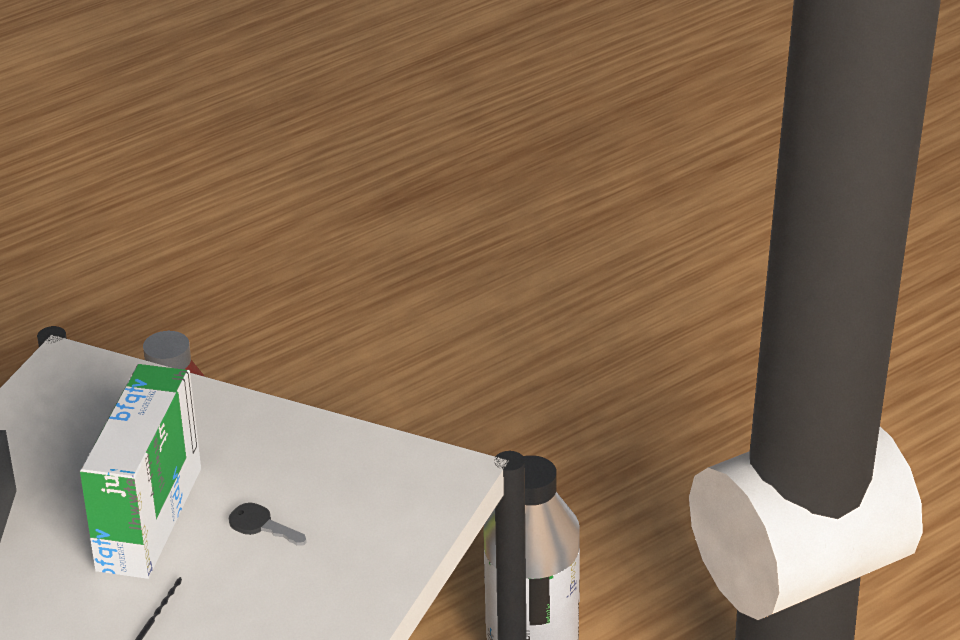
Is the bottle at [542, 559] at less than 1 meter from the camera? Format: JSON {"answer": false}
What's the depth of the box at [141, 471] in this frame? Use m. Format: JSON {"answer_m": 1.21}
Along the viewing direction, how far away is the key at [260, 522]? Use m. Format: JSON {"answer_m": 1.27}
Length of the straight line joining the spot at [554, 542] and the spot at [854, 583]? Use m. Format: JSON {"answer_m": 0.19}
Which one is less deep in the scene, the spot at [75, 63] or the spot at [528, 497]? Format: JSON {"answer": "spot at [528, 497]"}
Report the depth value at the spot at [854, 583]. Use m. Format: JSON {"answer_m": 1.33}
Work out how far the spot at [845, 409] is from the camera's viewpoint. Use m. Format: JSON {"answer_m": 1.23}
